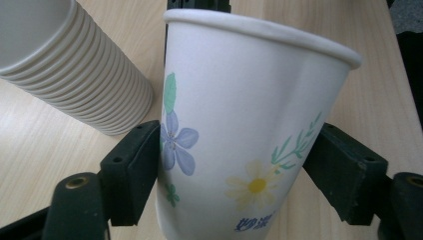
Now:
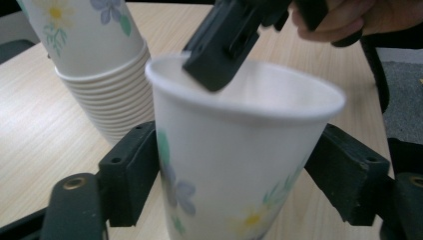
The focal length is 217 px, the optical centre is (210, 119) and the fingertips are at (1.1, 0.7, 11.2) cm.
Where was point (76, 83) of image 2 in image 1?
[13, 74]
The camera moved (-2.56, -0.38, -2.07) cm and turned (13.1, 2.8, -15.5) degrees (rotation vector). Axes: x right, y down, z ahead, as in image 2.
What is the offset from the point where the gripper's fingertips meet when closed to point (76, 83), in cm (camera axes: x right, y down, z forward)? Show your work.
Same point in image 1: (13, 74)
Lens distortion: small
With the camera's turn undone = (13, 74) rotated by (-13.1, -2.8, 15.5) degrees = (16, 71)
Parallax in x = 16 − 76 = -60 px
Pixels from centre = 16 − 210 = -194 px
Depth = (focal length × move right − pixels from centre × move ahead) / parallax = (217 × (-2.56) − (-194) × (-2.07)) / (-60) = (-555.52 − 401.58) / (-60) = -957.1 / (-60) = 16.0 cm
Right of the camera = (x − centre x) × depth / focal length = (76 − 210) × 16.0 / 217 = -9.9 cm
Down from the camera = (y − centre y) × depth / focal length = (83 − 119) × 16.0 / 217 = -2.7 cm
From the fingertips = (right, down, depth) − fingertips = (-9.9, -2.7, 16.0) − (1.1, 0.7, 11.2) = (-11.0, -3.4, 4.8) cm
Between the fingers? no
